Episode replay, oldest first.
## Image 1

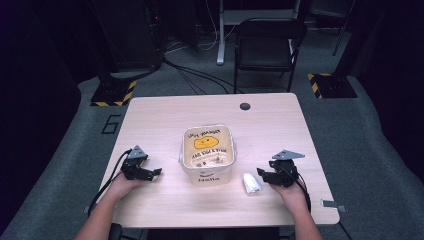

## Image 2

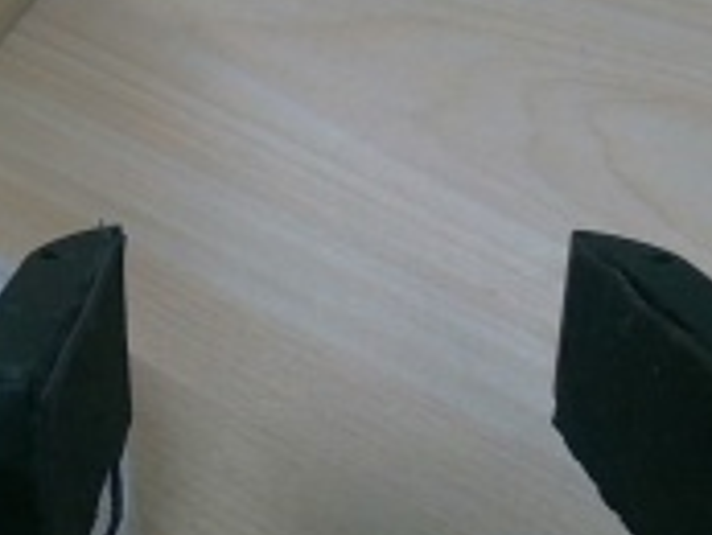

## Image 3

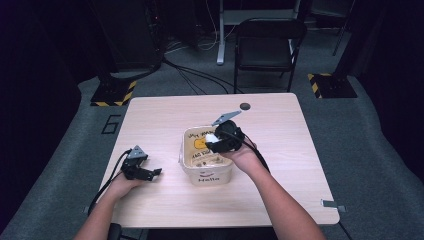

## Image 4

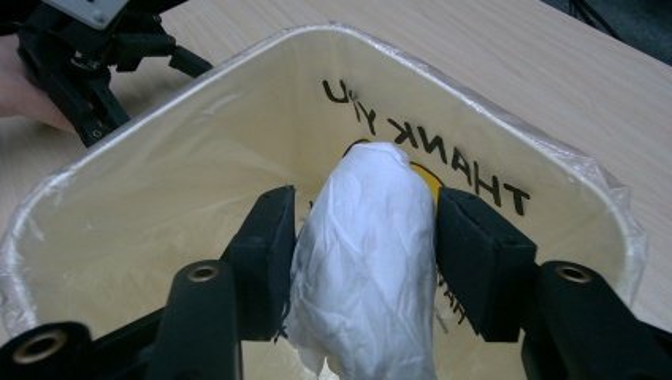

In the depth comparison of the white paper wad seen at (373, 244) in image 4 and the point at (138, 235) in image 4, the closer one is the white paper wad seen at (373, 244) in image 4.
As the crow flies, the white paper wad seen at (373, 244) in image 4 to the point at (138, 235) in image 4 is twelve centimetres.
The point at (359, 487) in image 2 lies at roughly fifteen centimetres from the camera.
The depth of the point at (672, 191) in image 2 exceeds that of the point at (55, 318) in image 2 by nine centimetres.
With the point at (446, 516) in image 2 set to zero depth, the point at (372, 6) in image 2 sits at five centimetres.
